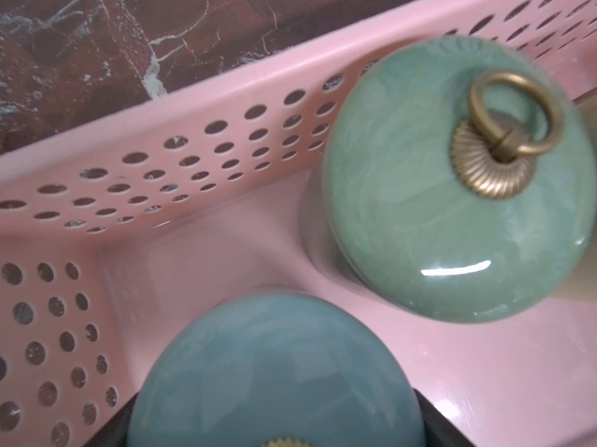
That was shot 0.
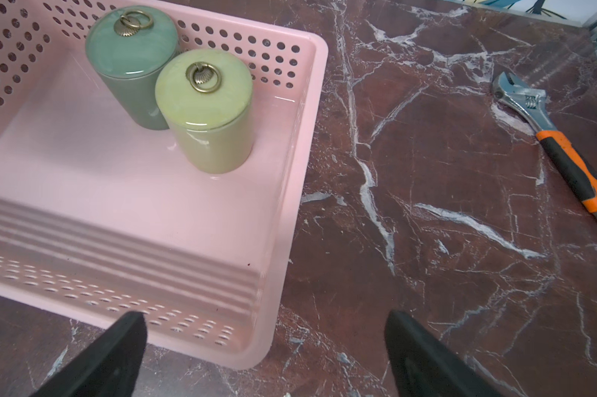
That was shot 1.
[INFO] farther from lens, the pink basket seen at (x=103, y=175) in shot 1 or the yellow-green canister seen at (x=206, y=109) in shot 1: the pink basket
